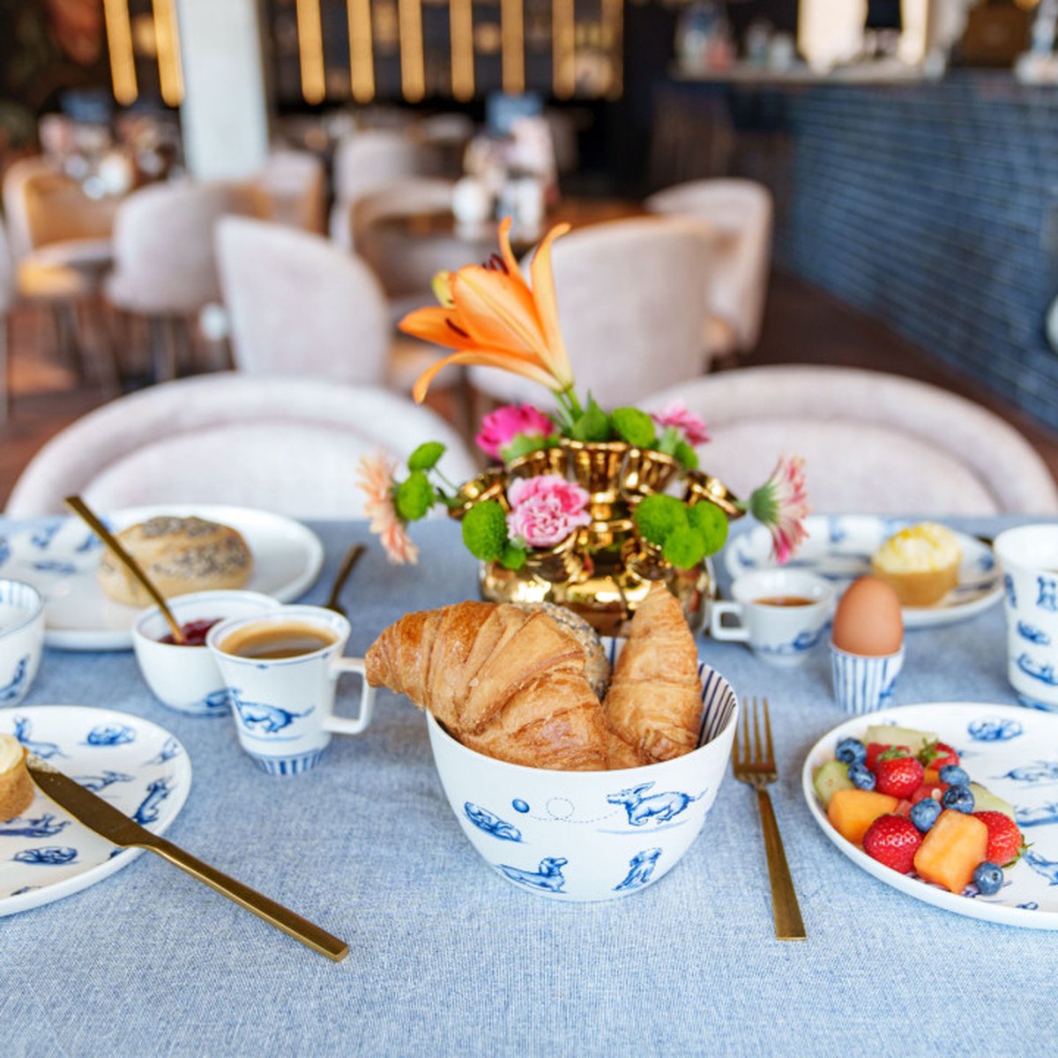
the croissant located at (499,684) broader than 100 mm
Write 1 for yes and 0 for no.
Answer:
0
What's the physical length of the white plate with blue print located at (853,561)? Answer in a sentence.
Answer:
The maximum extent of the white plate with blue print located at (853,561) is roughly 197 mm.
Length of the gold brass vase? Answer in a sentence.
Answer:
In the real world, the longest dimension of the gold brass vase is about 172 mm.
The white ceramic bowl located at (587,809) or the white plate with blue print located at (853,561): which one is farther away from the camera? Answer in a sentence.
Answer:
Looking at the white ceramic bowl located at (587,809) and the white plate with blue print located at (853,561), the one further back is the white plate with blue print.
